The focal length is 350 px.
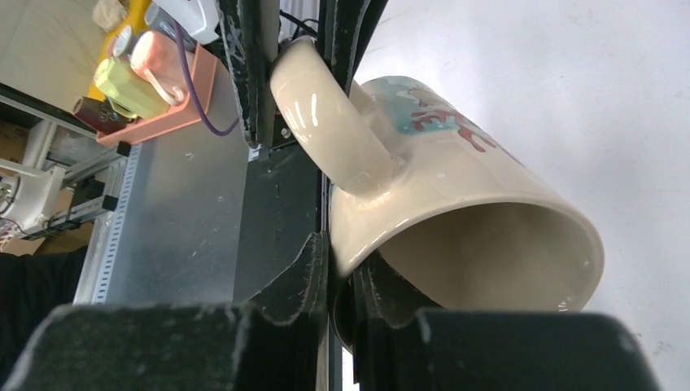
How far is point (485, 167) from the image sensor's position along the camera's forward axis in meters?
0.11

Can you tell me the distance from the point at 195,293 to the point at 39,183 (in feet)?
2.47

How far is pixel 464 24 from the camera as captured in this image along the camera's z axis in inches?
15.37

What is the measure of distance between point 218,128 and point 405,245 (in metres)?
0.51

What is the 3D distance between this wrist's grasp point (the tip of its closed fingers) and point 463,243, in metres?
0.07

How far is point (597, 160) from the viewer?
278 mm

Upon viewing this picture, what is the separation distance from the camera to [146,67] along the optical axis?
599mm

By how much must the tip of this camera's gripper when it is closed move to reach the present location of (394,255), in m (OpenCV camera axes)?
(0.027, 0.012, 0.022)

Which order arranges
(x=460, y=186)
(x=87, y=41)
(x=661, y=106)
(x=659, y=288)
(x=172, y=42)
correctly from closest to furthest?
(x=460, y=186)
(x=659, y=288)
(x=661, y=106)
(x=172, y=42)
(x=87, y=41)

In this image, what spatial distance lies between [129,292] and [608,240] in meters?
0.67

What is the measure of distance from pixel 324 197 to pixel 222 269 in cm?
18.3

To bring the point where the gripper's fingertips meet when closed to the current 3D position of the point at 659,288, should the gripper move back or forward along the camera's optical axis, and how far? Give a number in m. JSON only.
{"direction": "forward", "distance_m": 0.085}

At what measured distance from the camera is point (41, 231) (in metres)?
0.87

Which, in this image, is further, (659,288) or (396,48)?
(396,48)

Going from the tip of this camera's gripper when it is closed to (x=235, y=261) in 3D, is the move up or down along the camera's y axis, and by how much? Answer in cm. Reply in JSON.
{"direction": "down", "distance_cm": 7.2}

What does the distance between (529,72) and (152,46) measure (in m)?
0.59

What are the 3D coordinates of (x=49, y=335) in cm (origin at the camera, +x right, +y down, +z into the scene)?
(-2.7, 1.3, 3.2)

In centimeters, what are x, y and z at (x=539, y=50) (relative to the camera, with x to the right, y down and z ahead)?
(19.2, -13.9, 33.3)

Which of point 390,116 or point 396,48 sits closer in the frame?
point 390,116

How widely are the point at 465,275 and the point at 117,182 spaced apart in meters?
0.81

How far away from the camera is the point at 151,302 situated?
1.807 ft

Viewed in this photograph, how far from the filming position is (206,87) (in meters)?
0.64

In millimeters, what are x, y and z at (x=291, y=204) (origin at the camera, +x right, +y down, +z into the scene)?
(-64, 12, 446)

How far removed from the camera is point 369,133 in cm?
10.0

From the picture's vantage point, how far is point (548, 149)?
301 millimetres

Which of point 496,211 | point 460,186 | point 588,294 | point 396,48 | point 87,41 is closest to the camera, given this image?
point 460,186

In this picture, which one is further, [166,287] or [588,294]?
[166,287]
